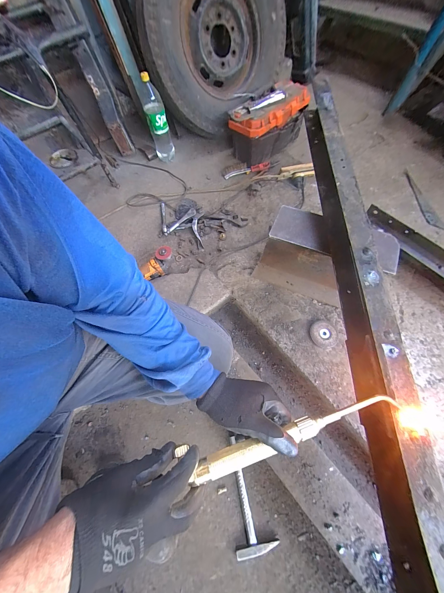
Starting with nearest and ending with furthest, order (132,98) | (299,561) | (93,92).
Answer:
(299,561) < (93,92) < (132,98)

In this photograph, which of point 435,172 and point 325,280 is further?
point 435,172

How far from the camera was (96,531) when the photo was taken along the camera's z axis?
199mm

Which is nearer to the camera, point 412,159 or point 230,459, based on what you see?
point 230,459

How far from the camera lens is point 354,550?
0.466 m

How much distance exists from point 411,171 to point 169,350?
1.402 m

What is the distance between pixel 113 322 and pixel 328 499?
0.649 meters

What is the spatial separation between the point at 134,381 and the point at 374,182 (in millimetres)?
1307

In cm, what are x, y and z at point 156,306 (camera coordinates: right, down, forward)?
(-10.5, 1.7, 33.2)

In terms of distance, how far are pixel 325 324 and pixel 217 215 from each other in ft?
2.107

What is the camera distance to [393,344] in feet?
1.199

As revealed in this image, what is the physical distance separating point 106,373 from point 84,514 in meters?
0.188

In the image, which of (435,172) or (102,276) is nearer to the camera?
(102,276)

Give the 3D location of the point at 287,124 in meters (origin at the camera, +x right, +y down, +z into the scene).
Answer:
(0.320, -0.834, 1.005)

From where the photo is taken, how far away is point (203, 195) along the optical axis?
3.306 ft

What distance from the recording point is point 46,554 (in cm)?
19.4

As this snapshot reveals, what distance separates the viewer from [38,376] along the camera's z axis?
25.3cm

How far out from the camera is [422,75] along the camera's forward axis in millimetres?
1108

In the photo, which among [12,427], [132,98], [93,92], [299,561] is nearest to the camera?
[12,427]

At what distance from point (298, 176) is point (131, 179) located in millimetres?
846

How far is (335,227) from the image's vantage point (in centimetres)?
54.0

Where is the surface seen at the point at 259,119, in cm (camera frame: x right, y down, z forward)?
(16.7, -78.6, 91.7)

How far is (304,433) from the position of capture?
0.952 ft
